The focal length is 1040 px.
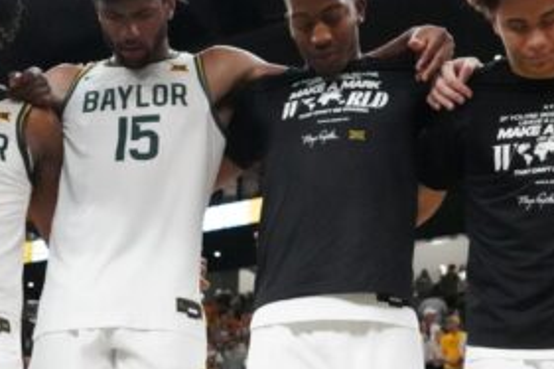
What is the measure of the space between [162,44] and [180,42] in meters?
10.1

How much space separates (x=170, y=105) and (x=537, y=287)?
117 cm

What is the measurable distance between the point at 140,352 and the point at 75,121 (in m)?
0.79

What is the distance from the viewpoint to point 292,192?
2.96m

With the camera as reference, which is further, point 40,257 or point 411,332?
point 40,257

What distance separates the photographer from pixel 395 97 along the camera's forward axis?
3.06 m

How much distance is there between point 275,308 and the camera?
286 centimetres

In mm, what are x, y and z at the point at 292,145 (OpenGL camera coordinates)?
(45, 113, -3008)

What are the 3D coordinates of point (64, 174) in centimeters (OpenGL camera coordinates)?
(-64, 3, -310)

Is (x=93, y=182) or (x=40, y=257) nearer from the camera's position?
(x=93, y=182)

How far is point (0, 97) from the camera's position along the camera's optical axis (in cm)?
316

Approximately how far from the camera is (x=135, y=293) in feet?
9.30

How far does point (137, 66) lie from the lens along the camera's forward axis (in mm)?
3181

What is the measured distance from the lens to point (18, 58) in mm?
13436

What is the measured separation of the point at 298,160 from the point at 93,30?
396 inches

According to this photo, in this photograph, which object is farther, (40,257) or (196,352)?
(40,257)

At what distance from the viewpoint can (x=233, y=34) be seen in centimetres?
1280

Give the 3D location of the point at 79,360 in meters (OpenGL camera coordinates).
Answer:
(-0.54, -0.48, -2.78)

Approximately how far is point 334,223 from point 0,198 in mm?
966

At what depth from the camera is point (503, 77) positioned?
3065mm

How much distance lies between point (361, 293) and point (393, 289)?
0.09 m
